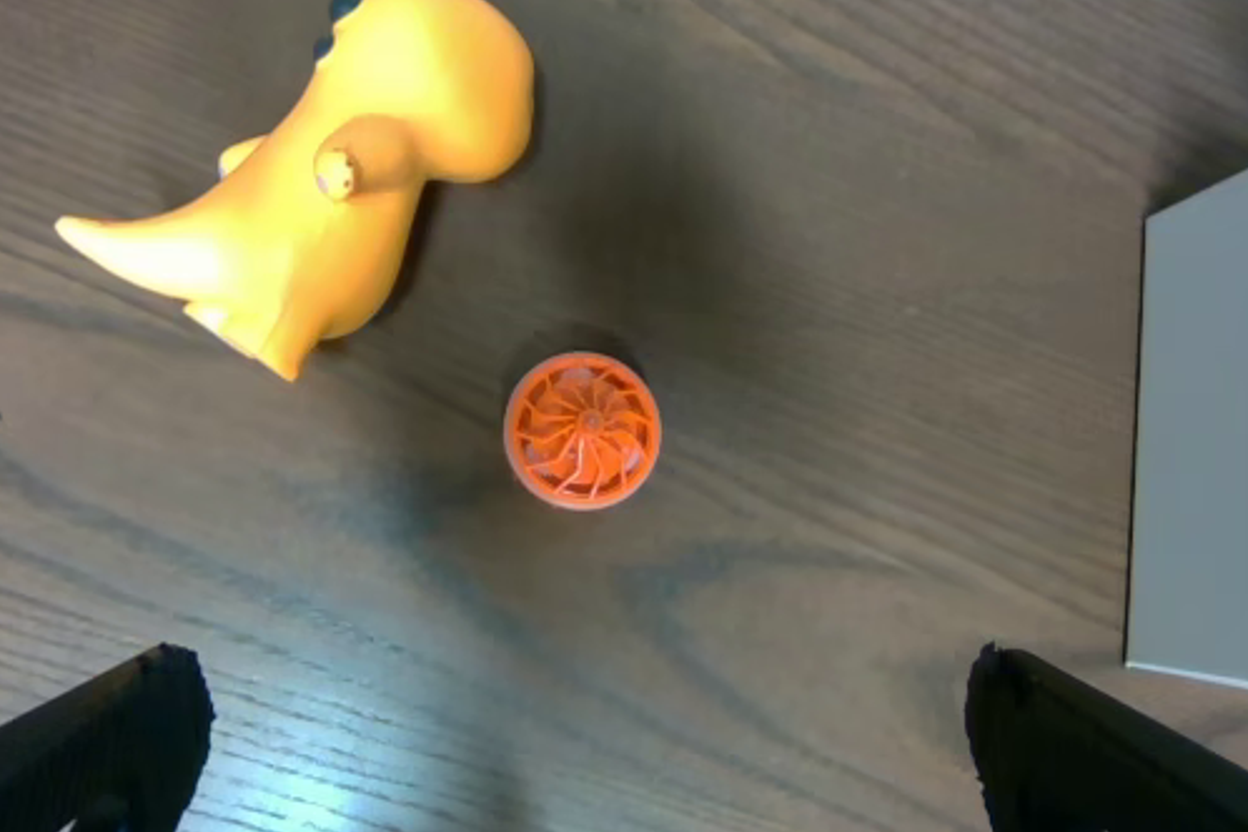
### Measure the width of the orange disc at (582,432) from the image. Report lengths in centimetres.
about 5.1 cm

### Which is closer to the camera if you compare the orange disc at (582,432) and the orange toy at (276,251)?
the orange toy

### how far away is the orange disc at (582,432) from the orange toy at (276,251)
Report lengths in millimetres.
about 105 mm

